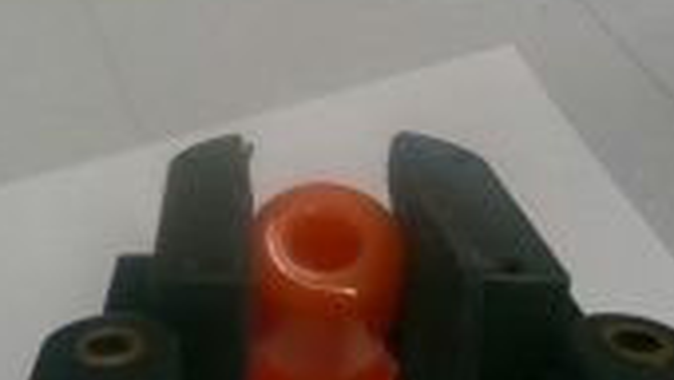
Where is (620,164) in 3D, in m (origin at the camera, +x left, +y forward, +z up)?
(-0.048, 0.153, 0.005)

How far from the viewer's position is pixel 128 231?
0.138 metres

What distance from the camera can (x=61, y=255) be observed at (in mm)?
135

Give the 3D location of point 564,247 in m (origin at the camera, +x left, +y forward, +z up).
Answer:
(-0.036, 0.142, -0.009)

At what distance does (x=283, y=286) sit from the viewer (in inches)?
3.23

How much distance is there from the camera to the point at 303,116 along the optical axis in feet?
0.509

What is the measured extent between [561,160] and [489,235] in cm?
8.0

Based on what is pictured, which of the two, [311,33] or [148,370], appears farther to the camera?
[311,33]

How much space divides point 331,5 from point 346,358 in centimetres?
10.0

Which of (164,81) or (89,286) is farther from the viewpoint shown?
(164,81)

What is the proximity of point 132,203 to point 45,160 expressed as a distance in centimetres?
1.9

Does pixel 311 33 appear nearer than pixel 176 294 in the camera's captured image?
No

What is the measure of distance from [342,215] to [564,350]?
2.4 cm

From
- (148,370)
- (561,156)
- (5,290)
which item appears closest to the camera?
(148,370)

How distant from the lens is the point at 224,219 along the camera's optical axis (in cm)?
8.0

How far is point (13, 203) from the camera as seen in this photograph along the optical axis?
140 millimetres

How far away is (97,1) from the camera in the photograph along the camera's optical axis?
170 millimetres

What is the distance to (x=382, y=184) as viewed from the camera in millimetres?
148

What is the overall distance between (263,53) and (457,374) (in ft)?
0.334

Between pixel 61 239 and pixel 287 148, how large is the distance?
0.137ft

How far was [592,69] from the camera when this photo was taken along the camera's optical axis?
0.546ft

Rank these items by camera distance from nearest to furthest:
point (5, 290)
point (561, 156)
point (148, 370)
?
1. point (148, 370)
2. point (5, 290)
3. point (561, 156)

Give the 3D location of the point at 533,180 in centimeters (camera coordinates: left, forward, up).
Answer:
(-3.3, 15.0, 0.2)
